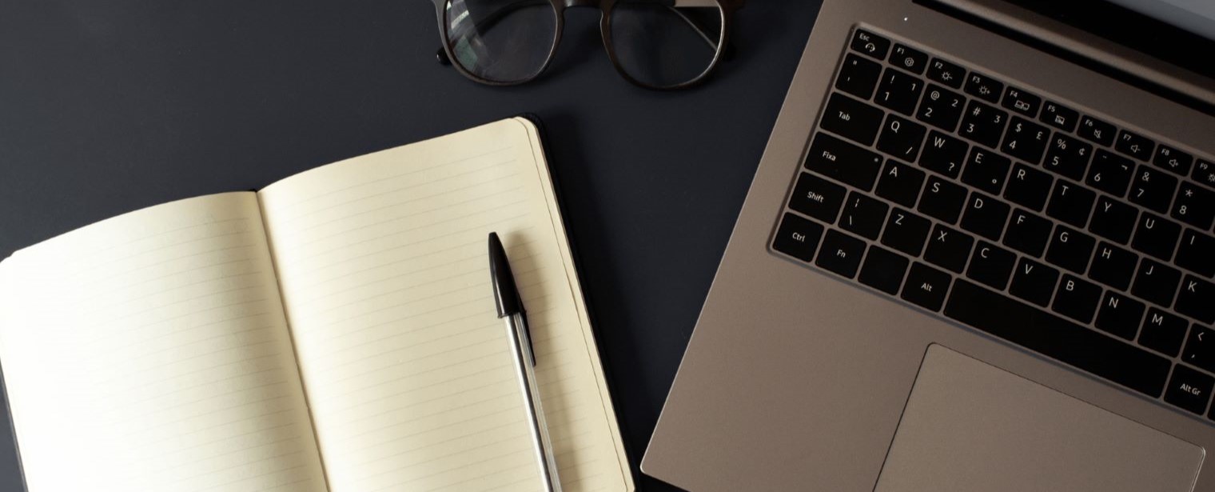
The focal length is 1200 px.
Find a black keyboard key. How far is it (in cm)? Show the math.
Location: (1057, 338)
Endpoints: (950, 297), (1164, 379)
Size in the image = sqrt((1164 - 950)^2 + (379 - 297)^2) = 229 px
Physical size: about 9.6 cm
Distance from the camera = focal length * physical size / size in the image = 1200 * 9.6 / 229 = 50.3 cm
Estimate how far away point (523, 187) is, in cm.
54.5
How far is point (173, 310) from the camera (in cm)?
53.0
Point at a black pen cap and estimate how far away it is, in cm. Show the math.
Location: (503, 280)
Endpoints: (492, 232), (511, 315)
Size in the image = sqrt((511 - 492)^2 + (315 - 232)^2) = 85 px
Physical size: about 3.7 cm
Distance from the camera = focal length * physical size / size in the image = 1200 * 3.7 / 85 = 52.2 cm
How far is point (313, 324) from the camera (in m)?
0.536
